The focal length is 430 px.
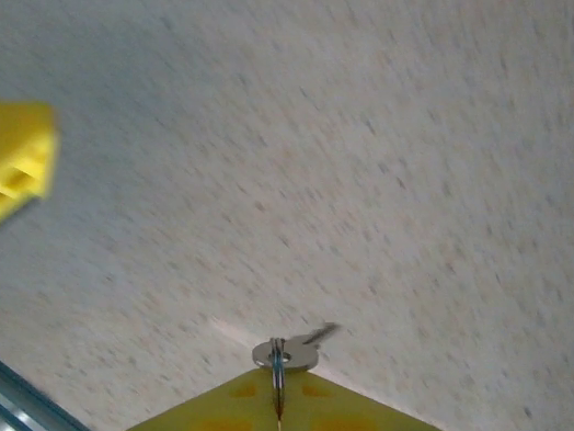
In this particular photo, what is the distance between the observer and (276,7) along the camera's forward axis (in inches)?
9.62

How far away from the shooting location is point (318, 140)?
0.758 feet

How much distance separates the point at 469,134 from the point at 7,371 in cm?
37.1

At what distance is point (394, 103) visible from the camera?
0.215 m

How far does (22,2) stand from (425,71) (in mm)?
318

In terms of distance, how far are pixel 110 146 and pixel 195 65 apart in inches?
3.28

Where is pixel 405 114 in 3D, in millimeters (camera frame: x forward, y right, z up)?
(213, 58, 49)

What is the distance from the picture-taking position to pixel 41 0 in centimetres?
32.7

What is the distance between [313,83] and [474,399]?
175 mm

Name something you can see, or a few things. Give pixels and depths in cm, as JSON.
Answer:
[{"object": "small grey key", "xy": [297, 349], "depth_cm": 9.4}]

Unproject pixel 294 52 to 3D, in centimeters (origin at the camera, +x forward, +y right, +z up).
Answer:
(23.9, 0.4, 8.9)

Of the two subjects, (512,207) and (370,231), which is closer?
(512,207)

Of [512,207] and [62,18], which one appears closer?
[512,207]

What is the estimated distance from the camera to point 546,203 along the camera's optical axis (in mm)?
188

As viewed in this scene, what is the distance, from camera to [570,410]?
18.0cm

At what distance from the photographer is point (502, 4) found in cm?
19.8

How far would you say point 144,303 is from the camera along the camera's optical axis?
27.5 cm

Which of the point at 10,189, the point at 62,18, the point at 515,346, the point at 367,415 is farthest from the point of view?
the point at 62,18
